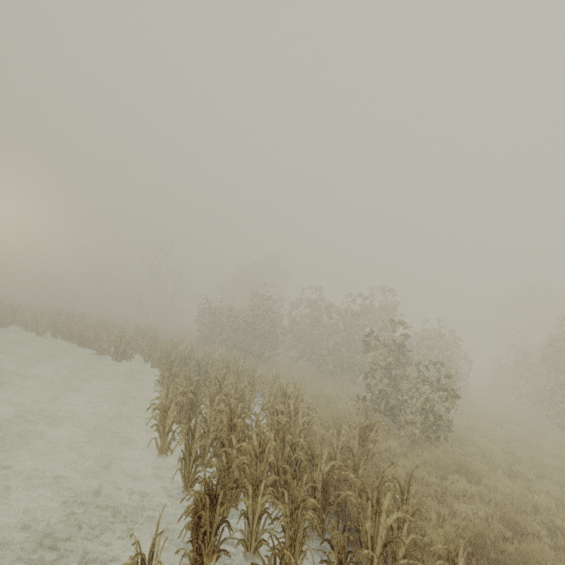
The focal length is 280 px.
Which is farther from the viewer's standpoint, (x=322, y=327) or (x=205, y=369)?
(x=322, y=327)

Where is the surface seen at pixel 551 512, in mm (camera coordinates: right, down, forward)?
(6404, 5479, 6730)

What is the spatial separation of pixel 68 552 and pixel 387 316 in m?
20.0

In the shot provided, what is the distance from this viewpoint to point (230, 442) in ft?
21.4

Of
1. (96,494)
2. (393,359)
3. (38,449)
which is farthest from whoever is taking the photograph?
(393,359)

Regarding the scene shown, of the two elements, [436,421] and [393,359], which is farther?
[393,359]

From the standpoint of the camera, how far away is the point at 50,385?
12.7m

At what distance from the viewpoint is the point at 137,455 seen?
7844 mm

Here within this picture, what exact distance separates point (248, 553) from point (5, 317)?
27461mm

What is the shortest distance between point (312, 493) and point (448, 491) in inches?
141

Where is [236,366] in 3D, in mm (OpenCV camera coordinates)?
(-2414, 4390, 14711)

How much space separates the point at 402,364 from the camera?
464 inches

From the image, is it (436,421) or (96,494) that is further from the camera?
(436,421)

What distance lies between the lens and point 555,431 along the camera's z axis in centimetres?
1497

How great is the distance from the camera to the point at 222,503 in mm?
4621

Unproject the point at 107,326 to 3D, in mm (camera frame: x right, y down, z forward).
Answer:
(-13763, 3432, 22188)

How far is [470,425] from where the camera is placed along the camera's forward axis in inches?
538

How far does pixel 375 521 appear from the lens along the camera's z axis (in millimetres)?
4133

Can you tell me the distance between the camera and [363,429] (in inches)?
280

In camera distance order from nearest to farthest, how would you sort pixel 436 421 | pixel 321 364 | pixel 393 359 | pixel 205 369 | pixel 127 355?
pixel 436 421
pixel 393 359
pixel 205 369
pixel 127 355
pixel 321 364

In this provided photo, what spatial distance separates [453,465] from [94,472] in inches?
379

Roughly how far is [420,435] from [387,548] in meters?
6.00
